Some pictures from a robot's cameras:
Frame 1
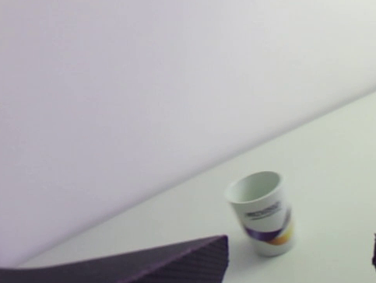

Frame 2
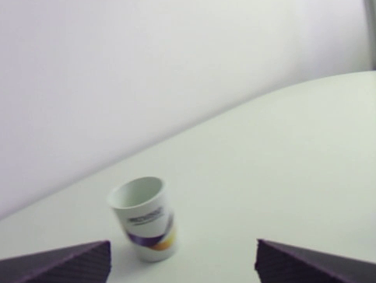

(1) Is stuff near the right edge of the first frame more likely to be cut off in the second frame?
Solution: No
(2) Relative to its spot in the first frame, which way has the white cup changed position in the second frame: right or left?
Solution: Left
